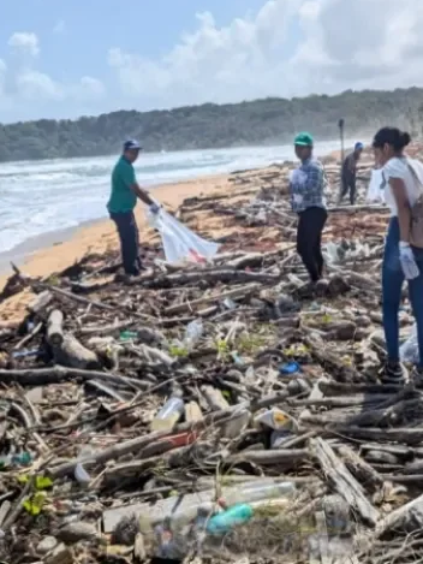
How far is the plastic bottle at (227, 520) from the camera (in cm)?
316.8
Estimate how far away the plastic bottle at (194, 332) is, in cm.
636.7
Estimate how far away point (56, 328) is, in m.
6.406
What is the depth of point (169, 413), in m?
4.516
